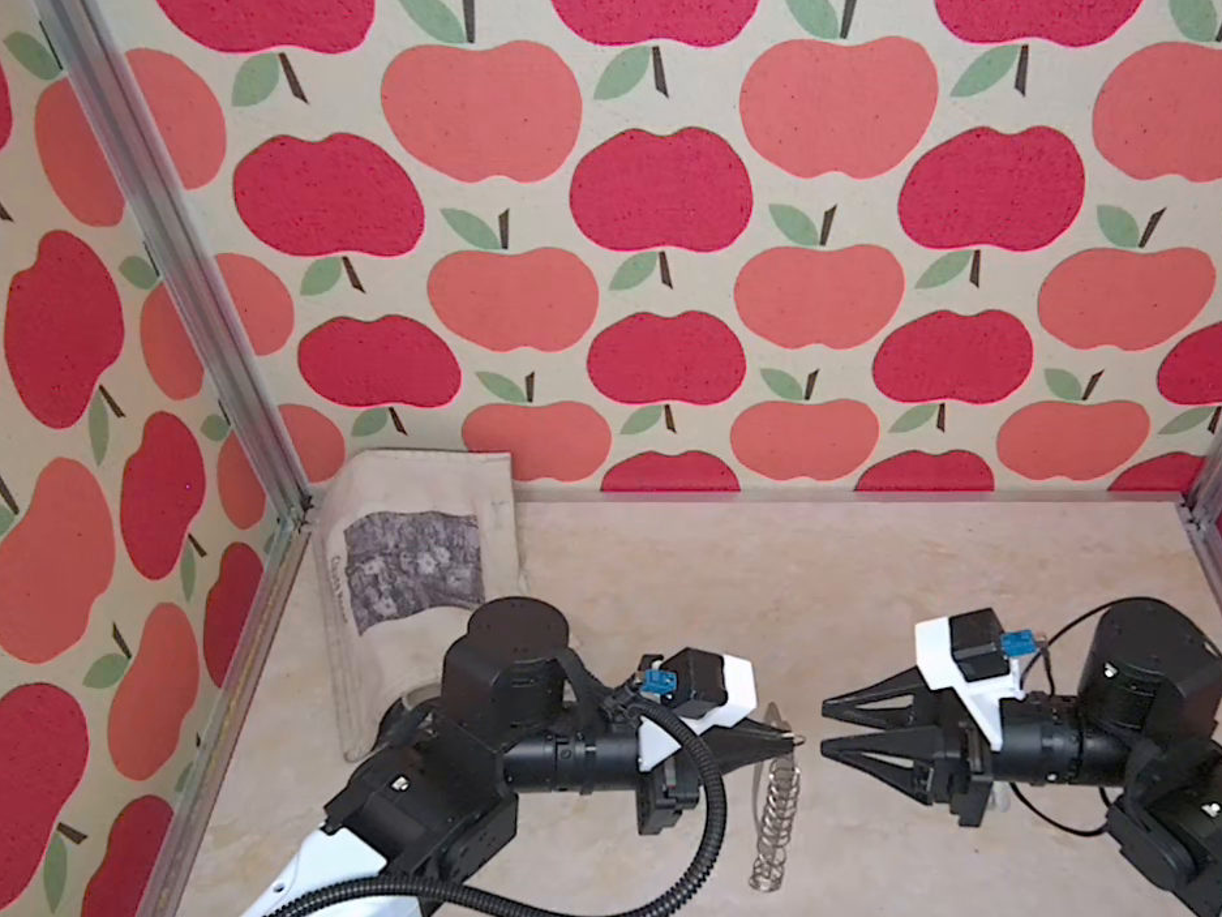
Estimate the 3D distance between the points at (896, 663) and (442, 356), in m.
0.640
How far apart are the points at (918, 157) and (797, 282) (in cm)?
17.5
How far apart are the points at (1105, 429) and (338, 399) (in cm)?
95.9
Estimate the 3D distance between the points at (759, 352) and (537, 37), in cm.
40.4
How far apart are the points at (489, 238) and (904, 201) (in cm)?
43.8
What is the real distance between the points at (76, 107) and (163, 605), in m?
0.474
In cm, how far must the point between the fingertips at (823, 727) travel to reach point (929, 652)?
11.4
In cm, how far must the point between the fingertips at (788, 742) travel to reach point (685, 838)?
34.4
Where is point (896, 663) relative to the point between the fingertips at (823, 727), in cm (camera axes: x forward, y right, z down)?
45.3, 14.2, -0.6
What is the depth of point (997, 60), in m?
0.894
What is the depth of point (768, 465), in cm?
124.7
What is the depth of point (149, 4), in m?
0.843
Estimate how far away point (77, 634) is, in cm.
86.3
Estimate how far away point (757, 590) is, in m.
1.159
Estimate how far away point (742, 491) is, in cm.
127.8
